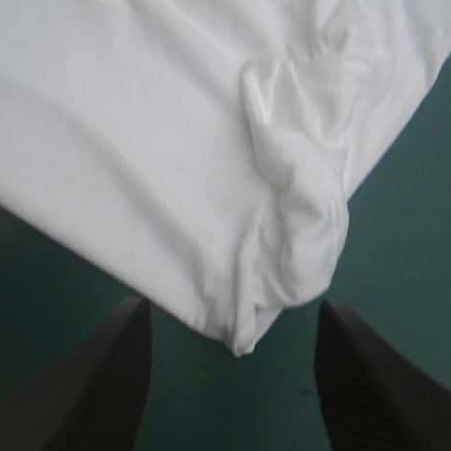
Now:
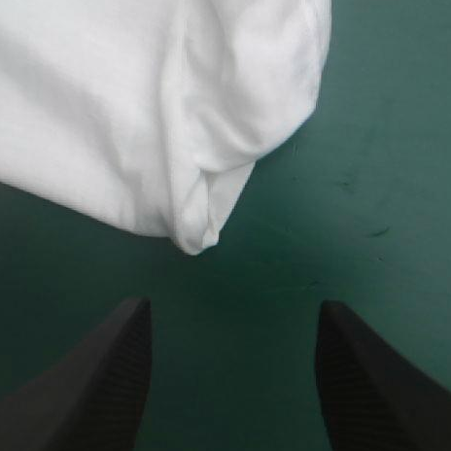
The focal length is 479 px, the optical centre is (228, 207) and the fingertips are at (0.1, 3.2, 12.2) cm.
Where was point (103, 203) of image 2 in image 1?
[186, 311]
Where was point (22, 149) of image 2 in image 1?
[144, 266]
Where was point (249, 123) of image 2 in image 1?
[292, 288]
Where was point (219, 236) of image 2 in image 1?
[254, 348]
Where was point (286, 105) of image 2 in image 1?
[314, 282]
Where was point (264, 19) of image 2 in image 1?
[311, 236]
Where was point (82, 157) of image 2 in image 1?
[179, 280]
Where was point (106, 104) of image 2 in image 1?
[204, 253]
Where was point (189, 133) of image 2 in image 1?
[253, 283]
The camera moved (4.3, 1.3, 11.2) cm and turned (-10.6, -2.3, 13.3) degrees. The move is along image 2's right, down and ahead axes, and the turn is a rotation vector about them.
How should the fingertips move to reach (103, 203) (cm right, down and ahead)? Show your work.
In image 1: (186, 311)
Lens distortion: small
Corrected for the turn = (186, 311) rotated by (10.6, 2.3, -13.3) degrees = (220, 226)
Disparity in x = 220 - 103 = 117 px
Pixels from centre = 220 - 228 = -8 px
Depth = (focal length * move right - pixels from centre * move ahead) / disparity = (479 * 4.3 - (-8) * 11.2) / 117 = (2059.7 - (-89.6)) / 117 = 2149.3 / 117 = 18.4 cm
Right of the camera = (x - centre x) * depth / focal length = (103 - 228) * 18.4 / 479 = -4.8 cm
Down from the camera = (y - centre y) * depth / focal length = (203 - 207) * 18.4 / 479 = -0.2 cm
From the fingertips = (right, down, depth) - fingertips = (-4.8, -0.2, 18.4) - (0.1, 3.2, 12.2) = (-4.9, -3.4, 6.2) cm
Between the fingers? no
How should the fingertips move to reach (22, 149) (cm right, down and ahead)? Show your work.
In image 1: (144, 266)
Lens distortion: small
Corrected for the turn = (144, 266) rotated by (10.6, 2.3, -13.3) degrees = (170, 193)
Disparity in x = 170 - 22 = 148 px
Pixels from centre = 170 - 228 = -58 px
Depth = (focal length * move right - pixels from centre * move ahead) / disparity = (479 * 4.3 - (-58) * 11.2) / 148 = (2059.7 - (-649.6)) / 148 = 2709.3 / 148 = 18.3 cm
Right of the camera = (x - centre x) * depth / focal length = (22 - 228) * 18.3 / 479 = -7.9 cm
Down from the camera = (y - centre y) * depth / focal length = (149 - 207) * 18.3 / 479 = -2.2 cm
From the fingertips = (right, down, depth) - fingertips = (-7.9, -2.2, 18.3) - (0.1, 3.2, 12.2) = (-8.0, -5.4, 6.1) cm
Between the fingers? no
